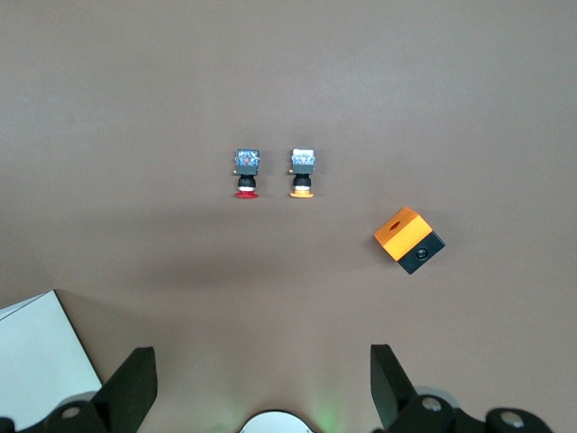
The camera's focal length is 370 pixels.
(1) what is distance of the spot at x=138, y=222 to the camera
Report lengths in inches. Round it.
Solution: The depth is 25 inches.
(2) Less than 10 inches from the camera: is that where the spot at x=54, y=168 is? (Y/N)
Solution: N.
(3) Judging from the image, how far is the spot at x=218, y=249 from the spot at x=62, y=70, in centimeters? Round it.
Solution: Estimated: 38 centimeters.
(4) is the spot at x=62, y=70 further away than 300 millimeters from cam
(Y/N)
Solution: Y.
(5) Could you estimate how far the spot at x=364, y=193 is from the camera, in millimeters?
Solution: 612 millimeters or so.
